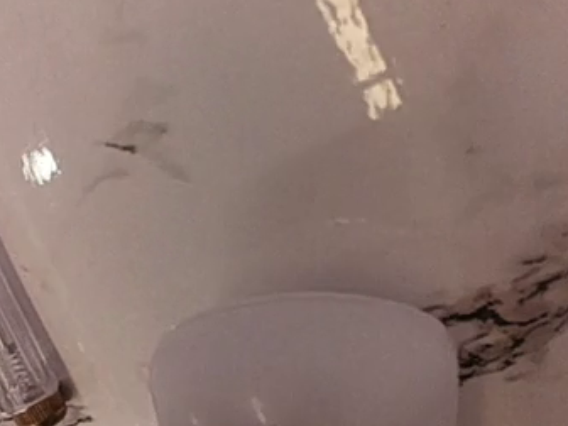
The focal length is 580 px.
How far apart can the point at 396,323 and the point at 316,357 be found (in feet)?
0.040

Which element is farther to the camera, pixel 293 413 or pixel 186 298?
pixel 186 298

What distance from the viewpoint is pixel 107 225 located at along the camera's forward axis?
0.111 metres

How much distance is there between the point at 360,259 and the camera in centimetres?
9.7

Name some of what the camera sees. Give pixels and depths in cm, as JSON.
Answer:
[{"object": "remote", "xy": [301, 389], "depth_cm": 7.3}]

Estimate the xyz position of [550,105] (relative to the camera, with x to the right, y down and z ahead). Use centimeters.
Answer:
(4.1, -1.6, 8.2)

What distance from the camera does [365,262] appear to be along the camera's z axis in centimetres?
9.7

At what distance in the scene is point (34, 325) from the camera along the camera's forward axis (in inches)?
4.79

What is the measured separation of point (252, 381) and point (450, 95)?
0.169ft

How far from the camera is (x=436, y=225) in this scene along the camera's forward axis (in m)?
0.092

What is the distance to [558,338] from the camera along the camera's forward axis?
9.1cm

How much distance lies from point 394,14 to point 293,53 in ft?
0.057

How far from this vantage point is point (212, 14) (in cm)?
9.4

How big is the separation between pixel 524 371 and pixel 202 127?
0.233 ft

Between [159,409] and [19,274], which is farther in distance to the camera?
[19,274]

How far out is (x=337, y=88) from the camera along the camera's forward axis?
9.1 centimetres

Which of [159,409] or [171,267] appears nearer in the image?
[159,409]

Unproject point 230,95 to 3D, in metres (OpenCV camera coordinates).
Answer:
(-0.009, -0.020, 0.097)
